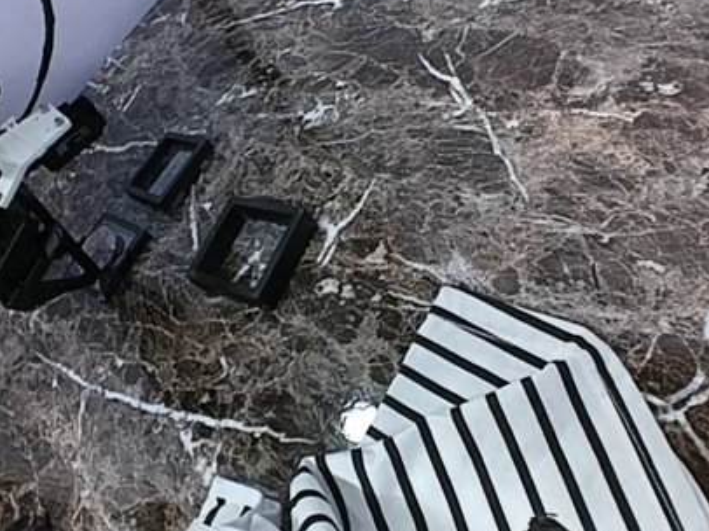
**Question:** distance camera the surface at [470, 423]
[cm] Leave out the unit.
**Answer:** 27.8

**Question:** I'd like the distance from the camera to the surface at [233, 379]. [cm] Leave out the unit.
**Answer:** 36.2

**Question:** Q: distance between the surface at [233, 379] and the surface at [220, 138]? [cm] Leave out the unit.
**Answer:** 22.8

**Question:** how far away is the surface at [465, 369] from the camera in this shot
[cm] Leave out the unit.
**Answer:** 30.2

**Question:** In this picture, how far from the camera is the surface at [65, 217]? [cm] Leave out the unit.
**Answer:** 53.9

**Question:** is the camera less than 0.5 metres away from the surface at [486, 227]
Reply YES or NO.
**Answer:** YES

